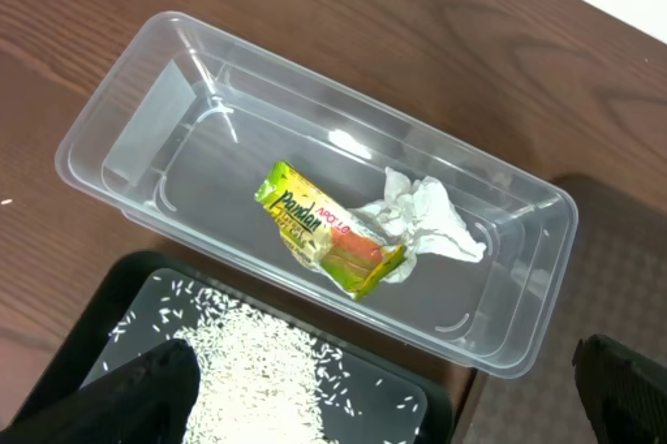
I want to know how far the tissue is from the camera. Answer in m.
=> 0.340 m
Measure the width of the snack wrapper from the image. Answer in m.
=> 0.056 m
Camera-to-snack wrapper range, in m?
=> 0.336 m
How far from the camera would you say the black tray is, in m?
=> 0.307 m
